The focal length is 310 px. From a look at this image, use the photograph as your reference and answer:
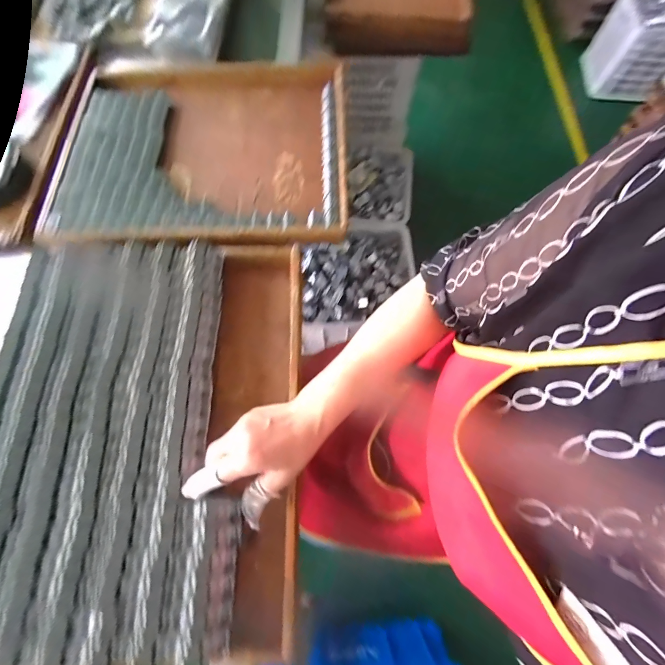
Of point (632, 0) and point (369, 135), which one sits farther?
point (632, 0)

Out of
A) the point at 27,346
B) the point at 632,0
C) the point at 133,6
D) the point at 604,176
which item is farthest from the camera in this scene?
the point at 632,0

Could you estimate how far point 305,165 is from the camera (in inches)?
22.20

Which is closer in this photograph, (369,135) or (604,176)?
(604,176)

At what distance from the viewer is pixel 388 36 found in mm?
887

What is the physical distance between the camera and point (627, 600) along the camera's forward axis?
0.149 meters

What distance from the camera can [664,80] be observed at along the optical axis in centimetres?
131.3

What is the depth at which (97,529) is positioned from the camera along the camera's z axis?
0.341m

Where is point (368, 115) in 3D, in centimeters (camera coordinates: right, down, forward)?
(13.2, -78.6, 113.3)

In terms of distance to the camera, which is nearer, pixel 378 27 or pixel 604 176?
pixel 604 176

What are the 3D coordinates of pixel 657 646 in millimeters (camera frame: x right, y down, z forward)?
(143, 138, 137)

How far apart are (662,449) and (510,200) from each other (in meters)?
2.329

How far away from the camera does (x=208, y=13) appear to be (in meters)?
0.681

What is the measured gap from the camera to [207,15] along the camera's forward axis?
2.227 feet

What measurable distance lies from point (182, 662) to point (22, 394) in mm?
357

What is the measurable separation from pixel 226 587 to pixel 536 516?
0.325 metres

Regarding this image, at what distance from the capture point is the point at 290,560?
0.344 metres

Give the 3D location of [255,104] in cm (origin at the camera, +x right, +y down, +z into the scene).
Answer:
(-14.8, -43.9, 60.3)

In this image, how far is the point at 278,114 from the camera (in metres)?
0.597

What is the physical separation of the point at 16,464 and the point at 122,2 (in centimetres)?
96.1

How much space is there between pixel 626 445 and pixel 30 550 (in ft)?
1.769

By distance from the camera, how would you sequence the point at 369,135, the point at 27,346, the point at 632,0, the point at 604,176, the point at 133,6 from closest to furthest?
the point at 604,176 < the point at 27,346 < the point at 133,6 < the point at 369,135 < the point at 632,0

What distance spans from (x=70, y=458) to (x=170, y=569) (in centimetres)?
17.4
